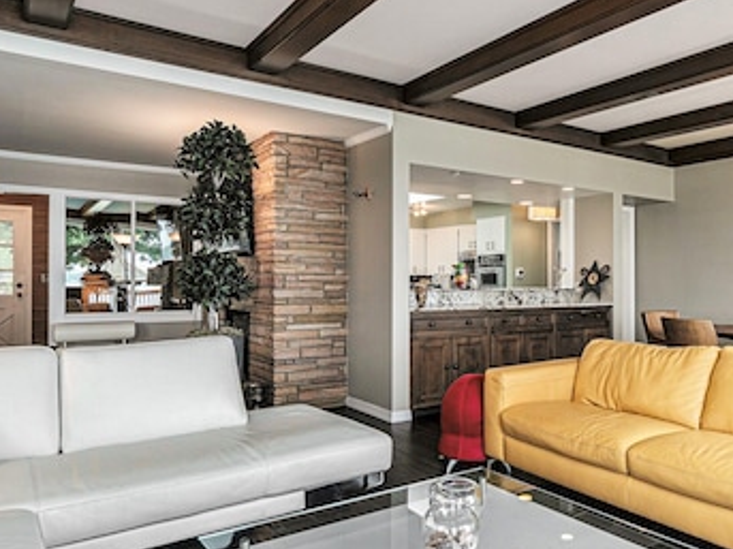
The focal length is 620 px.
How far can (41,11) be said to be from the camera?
3.67 meters

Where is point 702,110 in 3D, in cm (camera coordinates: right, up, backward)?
(325, 160, -549)

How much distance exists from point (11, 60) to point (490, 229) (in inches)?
237

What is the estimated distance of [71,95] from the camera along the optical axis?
474 centimetres

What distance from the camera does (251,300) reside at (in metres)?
5.94

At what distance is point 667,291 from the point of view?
7232mm

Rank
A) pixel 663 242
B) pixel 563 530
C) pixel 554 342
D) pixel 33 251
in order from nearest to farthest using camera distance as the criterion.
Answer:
1. pixel 563 530
2. pixel 554 342
3. pixel 663 242
4. pixel 33 251

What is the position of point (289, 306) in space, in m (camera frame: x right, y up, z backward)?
(-0.61, -0.27, -5.45)

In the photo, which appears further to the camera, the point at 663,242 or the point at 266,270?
the point at 663,242

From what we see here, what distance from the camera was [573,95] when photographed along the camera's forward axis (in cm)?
522

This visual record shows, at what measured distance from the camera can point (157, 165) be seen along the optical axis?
7503 mm

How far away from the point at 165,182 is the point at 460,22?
4.87 m

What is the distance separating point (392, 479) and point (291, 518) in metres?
1.45

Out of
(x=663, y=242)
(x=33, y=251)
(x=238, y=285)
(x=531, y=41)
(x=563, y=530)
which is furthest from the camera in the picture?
(x=33, y=251)

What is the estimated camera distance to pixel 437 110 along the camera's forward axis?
5336mm

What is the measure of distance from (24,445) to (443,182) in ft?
14.0

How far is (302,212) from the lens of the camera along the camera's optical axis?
18.2 ft

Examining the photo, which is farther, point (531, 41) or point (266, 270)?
point (266, 270)

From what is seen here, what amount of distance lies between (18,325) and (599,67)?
7.46m

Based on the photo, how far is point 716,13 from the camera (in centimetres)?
342

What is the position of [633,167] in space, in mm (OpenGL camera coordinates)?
(3146, 1261, -6802)

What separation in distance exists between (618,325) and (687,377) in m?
3.91
